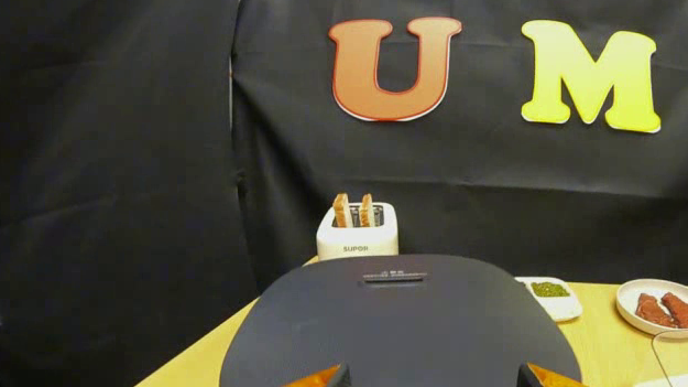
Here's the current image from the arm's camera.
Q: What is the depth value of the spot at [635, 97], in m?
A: 0.571 m
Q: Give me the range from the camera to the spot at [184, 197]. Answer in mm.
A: 822 mm
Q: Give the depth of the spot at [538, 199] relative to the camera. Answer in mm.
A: 694 mm
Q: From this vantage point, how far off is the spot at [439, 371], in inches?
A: 6.0 in
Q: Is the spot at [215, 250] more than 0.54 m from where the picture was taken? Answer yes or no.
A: yes
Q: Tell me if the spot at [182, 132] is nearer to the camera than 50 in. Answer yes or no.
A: yes
